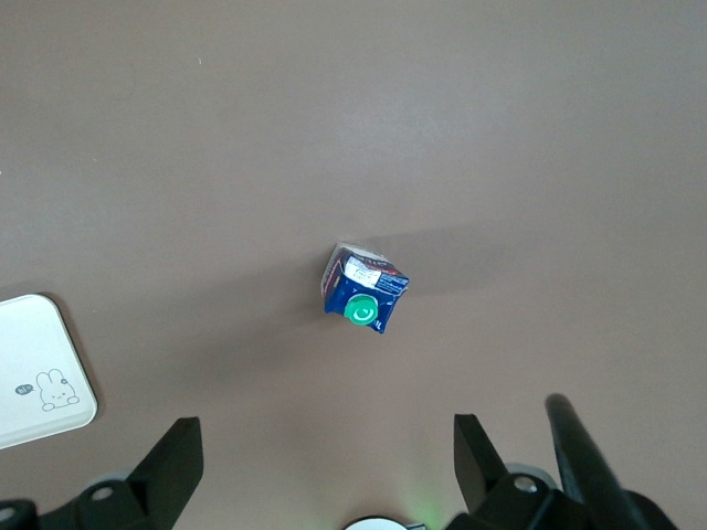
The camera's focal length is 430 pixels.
In the photo, the milk seen at (365, 292) is found to the right of the gripper.
Depth-wise, along the approach, the milk seen at (365, 292) lies in front of the fingers by 27.8 cm.
